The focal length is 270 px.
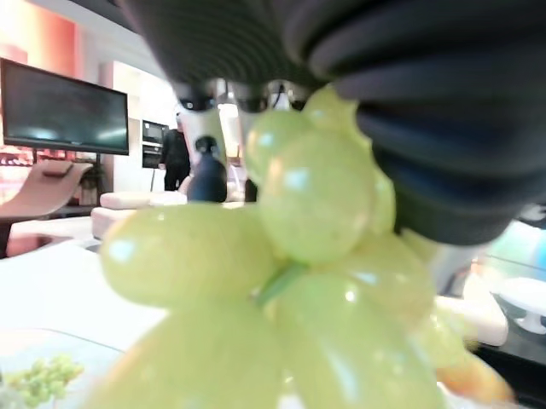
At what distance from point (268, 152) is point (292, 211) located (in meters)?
0.021

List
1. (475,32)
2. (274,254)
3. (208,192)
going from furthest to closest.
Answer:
(208,192), (274,254), (475,32)

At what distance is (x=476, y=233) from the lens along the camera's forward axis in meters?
0.062

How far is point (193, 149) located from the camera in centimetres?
11.7

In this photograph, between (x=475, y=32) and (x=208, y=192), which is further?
(x=208, y=192)

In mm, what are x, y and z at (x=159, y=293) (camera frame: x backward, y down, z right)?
(-52, 14, -23)

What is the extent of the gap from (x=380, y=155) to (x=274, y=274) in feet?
0.125

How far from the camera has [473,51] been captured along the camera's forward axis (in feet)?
0.119

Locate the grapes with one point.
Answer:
(316, 195)

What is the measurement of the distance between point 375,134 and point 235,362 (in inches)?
2.46

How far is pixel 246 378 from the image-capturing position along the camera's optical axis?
0.065 metres

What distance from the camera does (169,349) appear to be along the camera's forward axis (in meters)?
0.064

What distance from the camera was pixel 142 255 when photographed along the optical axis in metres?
0.051

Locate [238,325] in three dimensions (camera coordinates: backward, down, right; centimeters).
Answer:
(-5.4, 2.1, -0.8)

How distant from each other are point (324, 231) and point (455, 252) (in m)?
0.036

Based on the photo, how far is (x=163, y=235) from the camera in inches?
2.03

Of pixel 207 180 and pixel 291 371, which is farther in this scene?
pixel 207 180

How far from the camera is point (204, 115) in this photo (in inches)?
4.25
